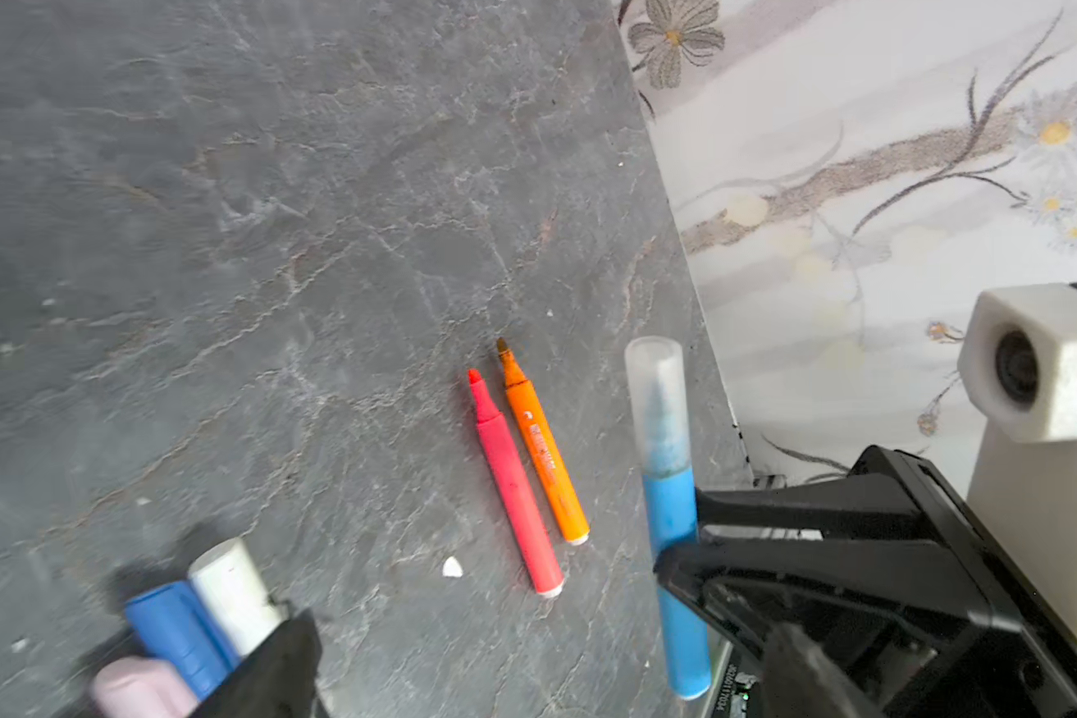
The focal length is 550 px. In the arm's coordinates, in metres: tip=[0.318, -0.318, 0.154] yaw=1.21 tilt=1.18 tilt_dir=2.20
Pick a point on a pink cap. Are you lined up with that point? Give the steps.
Pink cap: at (143, 697)
Where the gripper would land if lowered vertically: (202, 621)
Gap right in the picture ≈ -0.012 m
Gap up in the picture ≈ -0.017 m
Picture right, in the arm's axes = (cos(yaw), sin(yaw)) = (cos(1.21), sin(1.21)) = (0.353, 0.936)
Picture up, in the arm's axes = (-sin(yaw), cos(yaw)) = (-0.936, 0.353)
Move = gap right · picture right + gap up · picture up = -0.012 · (0.353, 0.936) + (-0.017) · (-0.936, 0.353) = (0.012, -0.017) m
Target = tip + move = (0.318, -0.318) + (0.012, -0.017) = (0.330, -0.335) m
Length of the move = √(0.012² + (-0.017)²) = 0.021 m
Lined up (within 0.02 m)? 0.021 ≥ 0.02, so no
